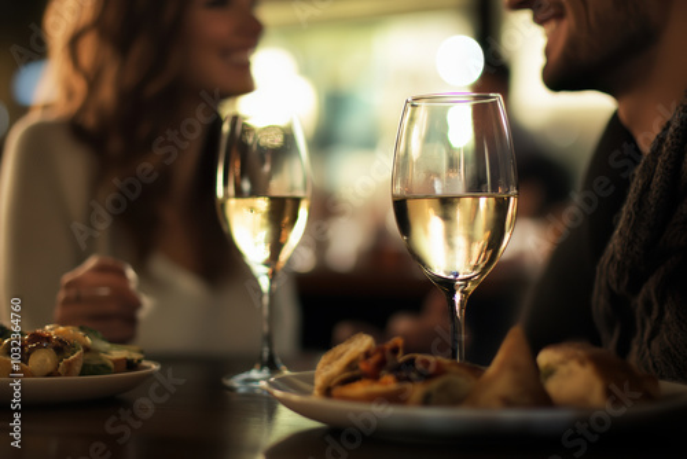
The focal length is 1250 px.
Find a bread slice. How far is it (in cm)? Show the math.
Pixel: (591, 375)
Opposite edges: (537, 364), (657, 389)
Apparent size = sqrt((657 - 537)^2 + (389 - 364)^2) = 123 px
Actual size ≈ 7.0 cm
Depth = focal length * actual size / apparent size = 1250 * 7.0 / 123 = 71.1 cm
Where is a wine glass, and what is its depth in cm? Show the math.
Pixel: (261, 215)
Opposite edges: (258, 390), (264, 124)
Apparent size = sqrt((264 - 258)^2 + (390 - 124)^2) = 266 px
Actual size ≈ 21.3 cm
Depth = focal length * actual size / apparent size = 1250 * 21.3 / 266 = 100.1 cm
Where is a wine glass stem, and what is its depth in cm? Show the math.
Pixel: (267, 329)
Opposite edges: (265, 279), (269, 368)
Apparent size = sqrt((269 - 265)^2 + (368 - 279)^2) = 89 px
Actual size ≈ 7.0 cm
Depth = focal length * actual size / apparent size = 1250 * 7.0 / 89 = 98.3 cm
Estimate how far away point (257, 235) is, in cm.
99.5
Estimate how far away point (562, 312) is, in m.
1.273
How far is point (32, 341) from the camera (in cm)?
83.8
